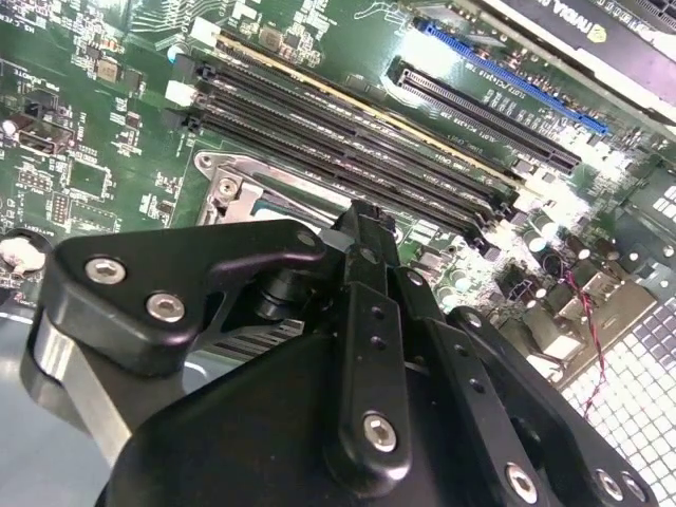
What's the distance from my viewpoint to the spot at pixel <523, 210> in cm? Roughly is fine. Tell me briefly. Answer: 19 cm or so.
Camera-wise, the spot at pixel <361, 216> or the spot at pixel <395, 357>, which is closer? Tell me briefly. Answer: It looks like the spot at pixel <395, 357> is nearer.
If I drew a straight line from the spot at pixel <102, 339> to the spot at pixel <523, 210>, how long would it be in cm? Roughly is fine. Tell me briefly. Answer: Best guess: 17 cm.
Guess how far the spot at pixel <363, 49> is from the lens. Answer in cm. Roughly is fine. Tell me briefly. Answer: The camera is 16 cm from the spot at pixel <363, 49>.
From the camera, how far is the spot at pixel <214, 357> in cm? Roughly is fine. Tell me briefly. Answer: Close to 25 cm.
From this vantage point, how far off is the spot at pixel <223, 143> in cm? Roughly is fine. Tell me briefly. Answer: The camera is 18 cm from the spot at pixel <223, 143>.
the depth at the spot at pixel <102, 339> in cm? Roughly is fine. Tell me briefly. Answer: Approximately 7 cm.
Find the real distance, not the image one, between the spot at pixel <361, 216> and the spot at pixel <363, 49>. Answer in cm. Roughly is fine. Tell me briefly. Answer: Approximately 7 cm.
